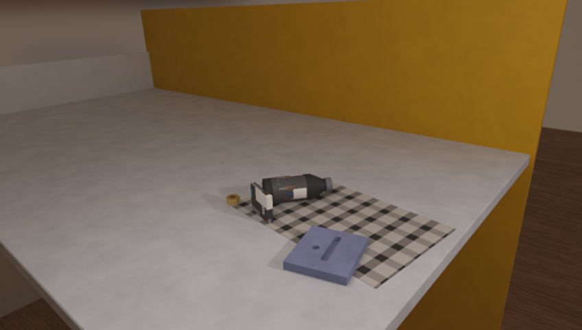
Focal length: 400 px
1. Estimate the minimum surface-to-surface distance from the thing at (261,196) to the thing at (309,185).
0.5 in
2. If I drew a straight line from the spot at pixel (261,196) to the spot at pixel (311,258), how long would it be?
7.1 in
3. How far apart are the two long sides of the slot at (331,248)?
0.5 in
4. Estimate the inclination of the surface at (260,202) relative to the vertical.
0°
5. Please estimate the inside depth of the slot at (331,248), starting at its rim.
0.3 in
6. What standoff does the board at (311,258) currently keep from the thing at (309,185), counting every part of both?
4.4 in
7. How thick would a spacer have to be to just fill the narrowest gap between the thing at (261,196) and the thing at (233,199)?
1.5 in
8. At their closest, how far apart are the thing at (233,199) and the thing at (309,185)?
1.9 in
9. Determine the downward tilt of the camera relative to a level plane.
21°
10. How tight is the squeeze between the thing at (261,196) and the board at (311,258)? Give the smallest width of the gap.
3.2 in
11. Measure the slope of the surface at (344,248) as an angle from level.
0°
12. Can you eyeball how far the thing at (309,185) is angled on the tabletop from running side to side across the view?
12°
